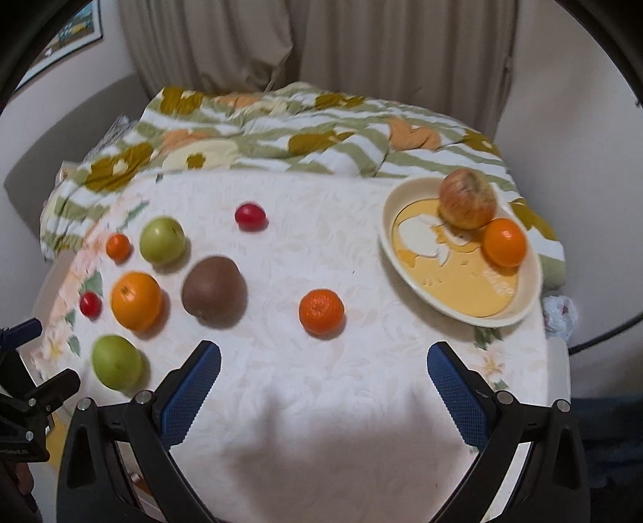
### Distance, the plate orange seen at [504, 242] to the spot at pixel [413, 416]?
0.192 meters

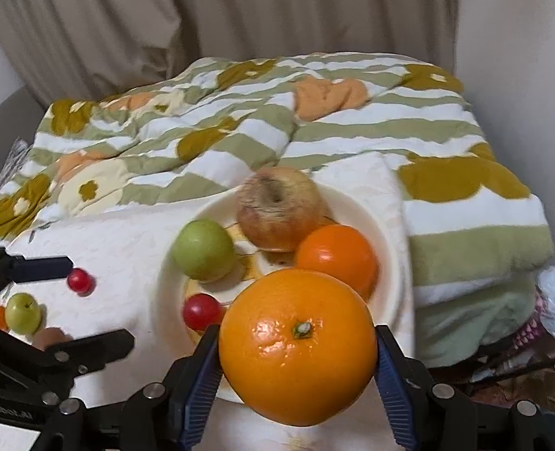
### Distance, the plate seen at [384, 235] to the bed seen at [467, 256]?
0.234 meters

